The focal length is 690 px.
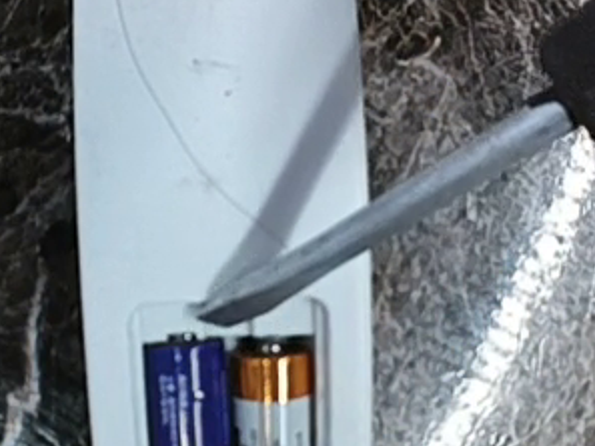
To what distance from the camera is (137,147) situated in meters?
0.079

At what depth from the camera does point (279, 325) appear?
83 millimetres

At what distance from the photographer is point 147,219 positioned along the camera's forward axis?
79mm

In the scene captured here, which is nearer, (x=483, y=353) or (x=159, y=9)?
(x=159, y=9)

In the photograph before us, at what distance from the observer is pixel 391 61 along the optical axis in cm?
10.8

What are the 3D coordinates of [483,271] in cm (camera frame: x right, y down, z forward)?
(3.0, 0.7, 10.8)

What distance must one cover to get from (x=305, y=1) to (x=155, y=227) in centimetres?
3.3

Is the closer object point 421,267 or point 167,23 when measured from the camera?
point 167,23

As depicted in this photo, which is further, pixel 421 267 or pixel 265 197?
pixel 421 267

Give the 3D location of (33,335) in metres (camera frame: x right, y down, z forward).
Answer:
(-0.040, 0.017, 0.097)

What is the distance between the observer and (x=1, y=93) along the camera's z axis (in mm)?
98

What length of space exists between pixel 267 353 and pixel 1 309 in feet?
0.141

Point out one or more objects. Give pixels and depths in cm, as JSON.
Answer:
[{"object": "white remote", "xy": [217, 99], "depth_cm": 8.0}, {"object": "screwdriver", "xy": [407, 199], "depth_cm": 6.6}]

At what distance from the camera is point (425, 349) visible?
10.6 cm

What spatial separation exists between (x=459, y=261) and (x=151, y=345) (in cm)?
5.2

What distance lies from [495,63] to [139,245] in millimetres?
68

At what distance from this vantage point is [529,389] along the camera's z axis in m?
0.108

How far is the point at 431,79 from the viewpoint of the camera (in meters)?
0.109
